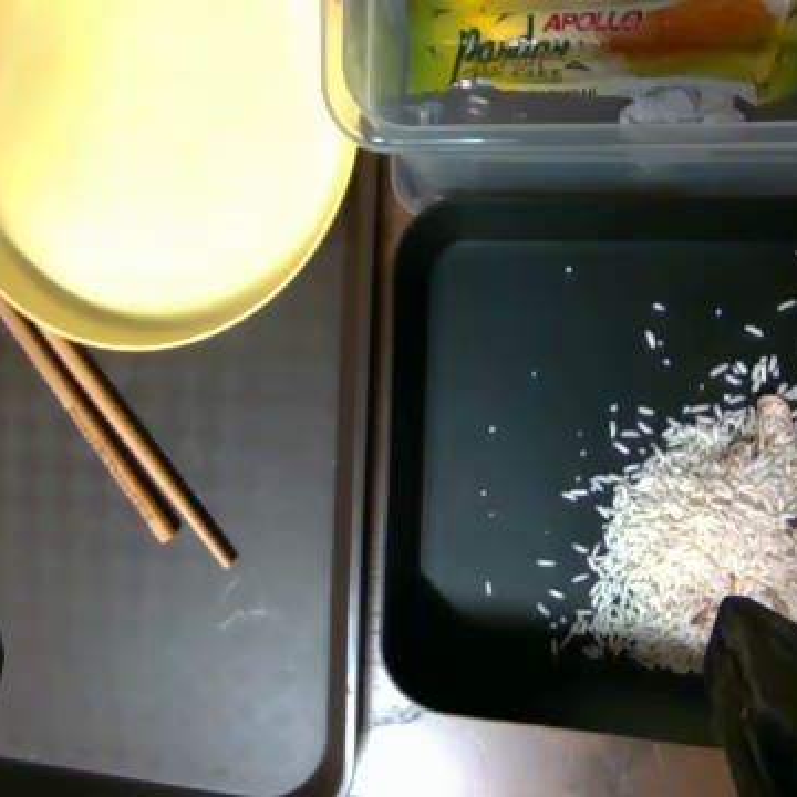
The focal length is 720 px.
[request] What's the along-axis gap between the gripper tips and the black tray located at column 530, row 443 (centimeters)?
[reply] 18.2 centimeters
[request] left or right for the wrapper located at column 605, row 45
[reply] right
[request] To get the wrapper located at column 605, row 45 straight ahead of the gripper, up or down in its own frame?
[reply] up
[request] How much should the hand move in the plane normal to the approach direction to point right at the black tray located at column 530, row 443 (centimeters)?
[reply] right: 7.3 centimeters; down: 6.5 centimeters
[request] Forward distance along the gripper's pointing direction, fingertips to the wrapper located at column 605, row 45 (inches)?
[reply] 8.2 inches
